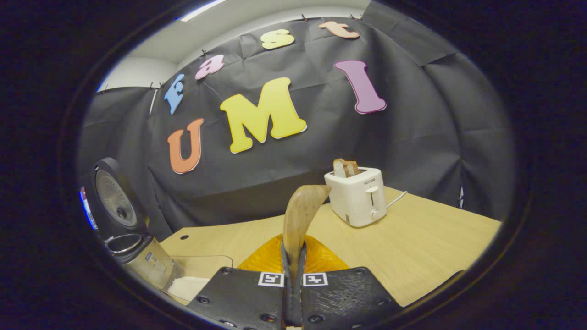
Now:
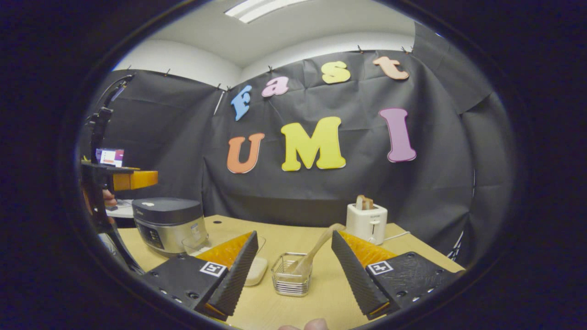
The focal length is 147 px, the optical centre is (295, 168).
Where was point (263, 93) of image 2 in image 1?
[196, 76]
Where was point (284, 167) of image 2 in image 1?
[233, 150]
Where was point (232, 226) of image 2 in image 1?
[202, 238]
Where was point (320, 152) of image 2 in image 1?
[273, 120]
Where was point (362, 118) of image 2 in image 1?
[314, 75]
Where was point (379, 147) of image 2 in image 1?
[342, 99]
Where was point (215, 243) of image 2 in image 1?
[188, 267]
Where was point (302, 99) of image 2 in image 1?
[241, 69]
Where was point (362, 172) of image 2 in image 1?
[330, 132]
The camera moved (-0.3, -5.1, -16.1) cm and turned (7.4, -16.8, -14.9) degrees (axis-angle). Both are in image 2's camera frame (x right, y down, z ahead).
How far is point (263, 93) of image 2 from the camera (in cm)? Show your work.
Match in image 1: (196, 76)
Lens distortion: too large to triangulate
Depth ~ 101.1 cm
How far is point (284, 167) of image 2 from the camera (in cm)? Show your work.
Match in image 1: (233, 150)
Lens distortion: small
With the camera's turn undone = (233, 150) rotated by (-7.4, 16.8, 14.9) degrees = (283, 161)
Disparity in y = 161 - 167 = -6 px, too small to triangulate
Depth ~ 84.1 cm
